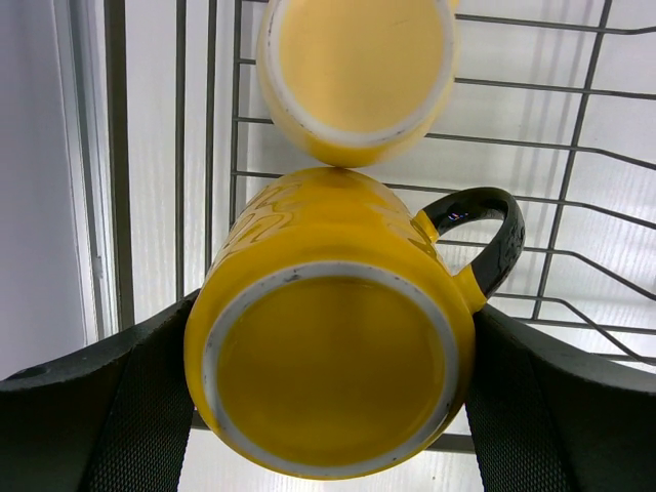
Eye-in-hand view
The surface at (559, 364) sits 3 inches from the camera.
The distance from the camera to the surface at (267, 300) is 4 inches.
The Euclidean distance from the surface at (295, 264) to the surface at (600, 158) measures 9 inches.
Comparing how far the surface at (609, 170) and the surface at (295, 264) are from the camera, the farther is the surface at (609, 170).
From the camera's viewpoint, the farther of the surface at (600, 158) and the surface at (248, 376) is the surface at (600, 158).
